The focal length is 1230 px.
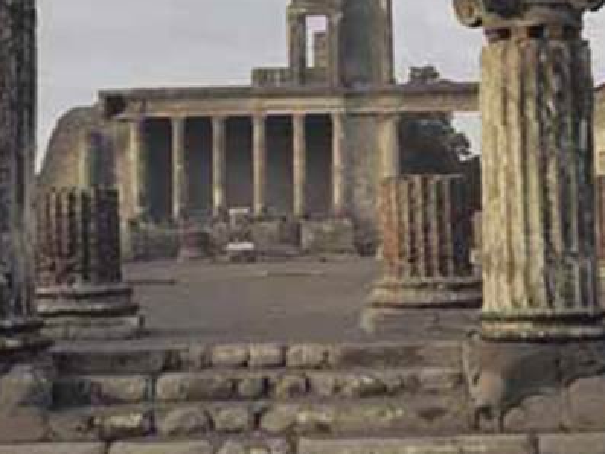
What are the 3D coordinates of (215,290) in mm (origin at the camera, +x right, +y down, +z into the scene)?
(-1397, 1002, 19906)

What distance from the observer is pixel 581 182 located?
877 cm

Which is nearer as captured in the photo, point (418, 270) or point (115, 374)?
point (115, 374)

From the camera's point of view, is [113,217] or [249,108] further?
[249,108]

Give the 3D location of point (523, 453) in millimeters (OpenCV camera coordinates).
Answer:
(1399, 1425, 7989)

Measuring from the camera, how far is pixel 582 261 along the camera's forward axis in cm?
878

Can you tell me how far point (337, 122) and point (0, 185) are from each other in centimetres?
3306

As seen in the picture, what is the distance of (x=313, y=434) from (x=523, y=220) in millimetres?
2096

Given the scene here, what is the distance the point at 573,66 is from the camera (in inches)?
344

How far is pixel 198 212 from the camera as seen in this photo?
146ft

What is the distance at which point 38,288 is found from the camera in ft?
40.5

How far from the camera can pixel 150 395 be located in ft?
29.4

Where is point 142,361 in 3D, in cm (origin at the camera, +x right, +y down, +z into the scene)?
(-120, 100, 933)

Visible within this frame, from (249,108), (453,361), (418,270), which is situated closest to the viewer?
(453,361)

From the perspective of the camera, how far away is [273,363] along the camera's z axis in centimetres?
951

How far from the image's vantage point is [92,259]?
12499 millimetres

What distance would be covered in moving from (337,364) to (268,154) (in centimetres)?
3690

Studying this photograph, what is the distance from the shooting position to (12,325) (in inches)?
335

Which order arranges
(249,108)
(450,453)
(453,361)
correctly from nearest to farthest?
(450,453)
(453,361)
(249,108)

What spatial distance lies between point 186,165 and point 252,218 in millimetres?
7080

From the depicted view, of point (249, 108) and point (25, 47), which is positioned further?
point (249, 108)

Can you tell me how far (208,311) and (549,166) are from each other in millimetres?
6793

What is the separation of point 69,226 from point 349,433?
507 centimetres
